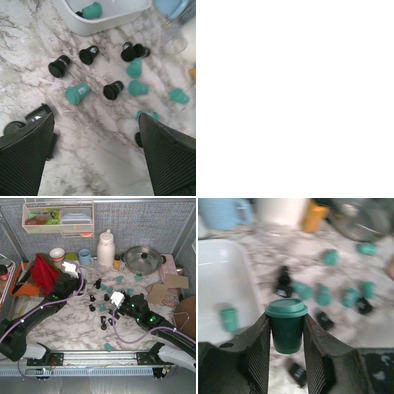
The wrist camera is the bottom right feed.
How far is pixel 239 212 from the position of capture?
376mm

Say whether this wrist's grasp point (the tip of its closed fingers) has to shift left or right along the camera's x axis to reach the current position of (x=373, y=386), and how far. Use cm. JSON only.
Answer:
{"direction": "right", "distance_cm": 2.9}

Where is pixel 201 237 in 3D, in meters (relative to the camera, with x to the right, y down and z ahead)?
(-0.221, -0.136, 0.361)

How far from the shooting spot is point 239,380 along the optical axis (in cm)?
6.1

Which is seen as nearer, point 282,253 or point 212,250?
point 212,250

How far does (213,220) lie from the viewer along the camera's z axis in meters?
0.36

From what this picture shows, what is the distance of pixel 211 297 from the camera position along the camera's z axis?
0.33 m

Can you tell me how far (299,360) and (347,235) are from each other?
396 mm

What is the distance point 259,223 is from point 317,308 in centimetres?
25.4

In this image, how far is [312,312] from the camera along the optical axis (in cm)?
38.5

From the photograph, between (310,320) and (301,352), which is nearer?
(310,320)

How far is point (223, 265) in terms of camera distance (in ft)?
1.18

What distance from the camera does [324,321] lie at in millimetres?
352

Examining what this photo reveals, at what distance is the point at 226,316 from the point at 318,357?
0.848 feet

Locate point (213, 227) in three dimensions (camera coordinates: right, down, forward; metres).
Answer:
(-0.201, -0.166, 0.378)

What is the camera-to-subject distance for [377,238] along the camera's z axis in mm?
488

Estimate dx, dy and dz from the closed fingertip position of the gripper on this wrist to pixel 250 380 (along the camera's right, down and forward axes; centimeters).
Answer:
(-0.8, 2.0, -7.8)

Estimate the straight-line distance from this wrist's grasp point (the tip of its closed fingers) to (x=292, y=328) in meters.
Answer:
0.02

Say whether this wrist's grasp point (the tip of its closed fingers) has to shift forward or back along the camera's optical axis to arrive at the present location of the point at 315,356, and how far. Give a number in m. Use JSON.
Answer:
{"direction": "back", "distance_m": 0.063}

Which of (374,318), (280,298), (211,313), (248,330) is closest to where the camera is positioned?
(248,330)

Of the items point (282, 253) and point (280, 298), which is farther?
point (282, 253)

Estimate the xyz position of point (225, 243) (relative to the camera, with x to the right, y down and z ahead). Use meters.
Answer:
(-0.147, -0.108, 0.324)

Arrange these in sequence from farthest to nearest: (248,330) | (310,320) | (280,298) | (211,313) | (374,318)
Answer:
(374,318) > (280,298) > (211,313) > (310,320) > (248,330)

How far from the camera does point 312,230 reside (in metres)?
0.48

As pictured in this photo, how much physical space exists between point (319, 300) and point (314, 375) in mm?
292

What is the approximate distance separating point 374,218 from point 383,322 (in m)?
0.37

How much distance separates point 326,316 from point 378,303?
0.19 meters
